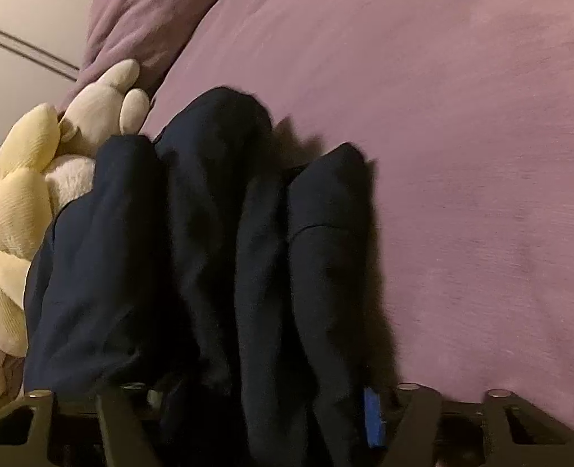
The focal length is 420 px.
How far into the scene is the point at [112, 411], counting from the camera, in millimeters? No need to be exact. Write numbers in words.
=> Seventy-five millimetres.
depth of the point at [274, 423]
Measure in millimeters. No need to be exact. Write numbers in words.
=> One hundred ten millimetres.
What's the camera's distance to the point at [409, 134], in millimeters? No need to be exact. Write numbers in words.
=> One hundred sixty millimetres.
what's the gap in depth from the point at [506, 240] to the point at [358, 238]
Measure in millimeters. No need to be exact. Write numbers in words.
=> Thirty-four millimetres.
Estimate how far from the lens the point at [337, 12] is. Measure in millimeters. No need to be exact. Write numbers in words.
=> Two hundred fifty-nine millimetres.
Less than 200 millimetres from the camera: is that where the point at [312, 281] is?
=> Yes.
